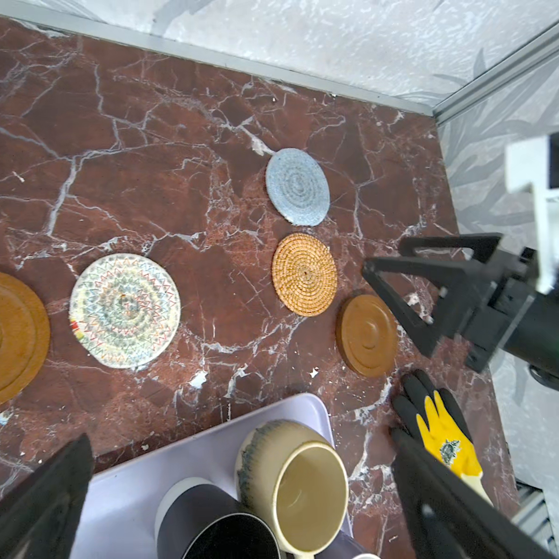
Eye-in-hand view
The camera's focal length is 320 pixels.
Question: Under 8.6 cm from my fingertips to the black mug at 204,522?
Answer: no

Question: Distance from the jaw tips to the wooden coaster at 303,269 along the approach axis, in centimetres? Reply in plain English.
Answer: 32.3 cm along the approach axis.

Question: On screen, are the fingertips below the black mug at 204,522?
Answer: No.

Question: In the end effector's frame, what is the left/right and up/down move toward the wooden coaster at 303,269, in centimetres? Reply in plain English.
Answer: It's 8.9 cm to the right and 9.2 cm down.

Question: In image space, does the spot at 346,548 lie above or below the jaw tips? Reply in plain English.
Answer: In the picture, the spot at 346,548 is below the jaw tips.

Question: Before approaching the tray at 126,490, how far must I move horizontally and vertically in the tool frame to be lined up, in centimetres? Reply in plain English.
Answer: The alignment correction needed for the tray at 126,490 in the gripper's frame is 10.5 cm to the left and 21.0 cm down.

